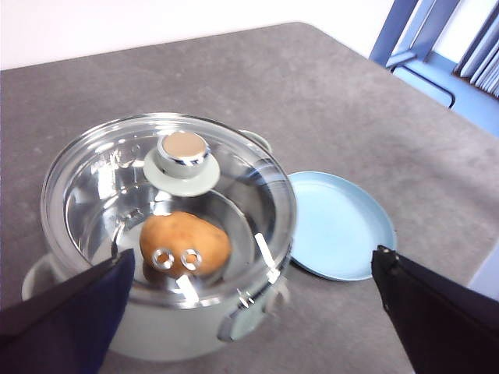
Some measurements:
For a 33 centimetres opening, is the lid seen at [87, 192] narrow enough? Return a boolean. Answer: true
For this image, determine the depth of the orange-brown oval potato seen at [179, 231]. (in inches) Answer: It's roughly 13.7 inches from the lens.
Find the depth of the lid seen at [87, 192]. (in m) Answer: 0.374 metres or so.
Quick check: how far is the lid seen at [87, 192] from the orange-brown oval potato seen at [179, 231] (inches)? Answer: Straight line: 4.4 inches.
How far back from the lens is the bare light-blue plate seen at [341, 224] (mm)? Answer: Depth: 553 millimetres.
